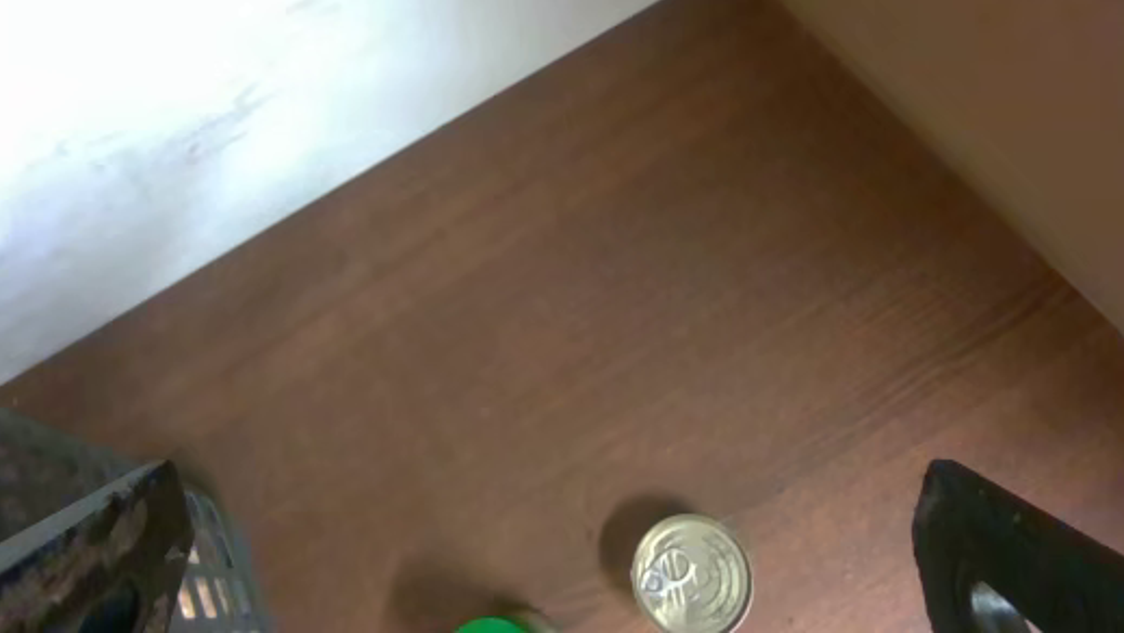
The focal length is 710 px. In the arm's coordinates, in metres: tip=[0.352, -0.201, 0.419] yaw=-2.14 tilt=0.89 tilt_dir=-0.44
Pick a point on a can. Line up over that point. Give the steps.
Can: pixel (689, 569)
Going straight down, the gripper lands at: (658, 563)
Offset right in the image ≈ 0.020 m
Offset up in the image ≈ -0.003 m
Image right, in the arm's axes = (cos(yaw), sin(yaw)) = (cos(-2.14), sin(-2.14)) = (-0.539, -0.842)
Image up, in the arm's axes = (-sin(yaw), cos(yaw)) = (0.842, -0.539)
Move = offset right * image right + offset up * image up = 0.020 * (-0.539, -0.842) + (-0.003) * (0.842, -0.539) = (-0.013, -0.015) m
New position = tip + move = (0.352, -0.201) + (-0.013, -0.015) = (0.339, -0.216) m
Length of the move = sqrt((-0.013)^2 + (-0.015)^2) = 0.01985 m
Lined up before the move (within 0.02 m)? 0.01985 < 0.02, so yes
